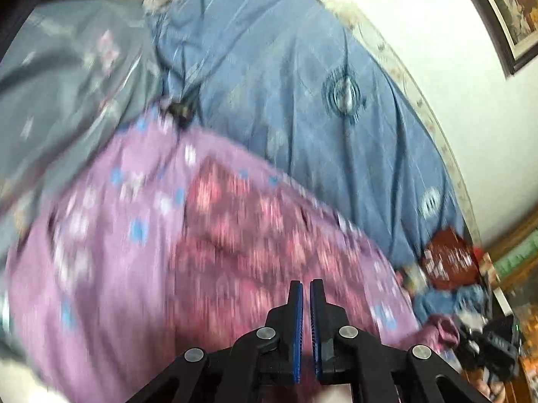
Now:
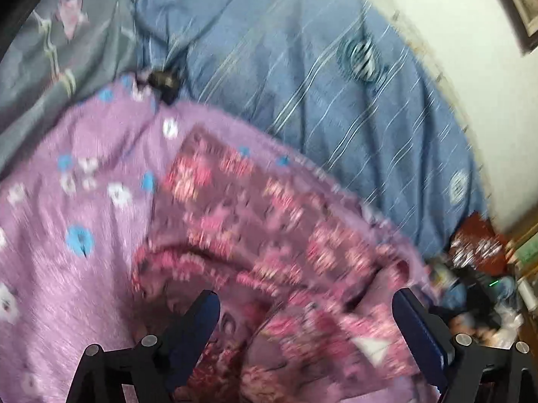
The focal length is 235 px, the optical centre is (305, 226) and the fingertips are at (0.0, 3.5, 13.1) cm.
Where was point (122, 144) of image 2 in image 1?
[157, 165]
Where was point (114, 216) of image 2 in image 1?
[162, 216]
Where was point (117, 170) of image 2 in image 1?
[158, 184]
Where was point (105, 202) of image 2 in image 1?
[153, 207]
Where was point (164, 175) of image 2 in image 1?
[191, 190]
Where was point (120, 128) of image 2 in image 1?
[155, 152]
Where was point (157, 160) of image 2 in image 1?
[185, 179]
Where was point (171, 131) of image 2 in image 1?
[191, 156]
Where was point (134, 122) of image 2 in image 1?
[163, 147]
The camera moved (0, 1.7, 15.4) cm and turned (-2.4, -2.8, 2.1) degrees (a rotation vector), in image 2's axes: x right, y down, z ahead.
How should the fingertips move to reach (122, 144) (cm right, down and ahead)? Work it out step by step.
Same point in image 1: (157, 165)
Lens distortion: too large to triangulate
Estimated depth: about 17.7 cm
Right of the camera: about -19.0 cm
Down from the camera: about -8.6 cm
From the fingertips = (right, down, depth) - fingertips = (-19.0, -8.6, 17.7) - (0.0, 3.5, 13.1) = (-19.0, -12.1, 4.6) cm
Would the fingertips close on that exact spot? no
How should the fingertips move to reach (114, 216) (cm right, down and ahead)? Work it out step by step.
Same point in image 1: (162, 216)
Lens distortion: too large to triangulate
Estimated depth: about 14.0 cm
Right of the camera: about -15.1 cm
Down from the camera: about -0.8 cm
From the fingertips = (right, down, depth) - fingertips = (-15.1, -0.8, 14.0) - (0.0, 3.5, 13.1) = (-15.1, -4.3, 0.9) cm
Would the fingertips close on that exact spot? no
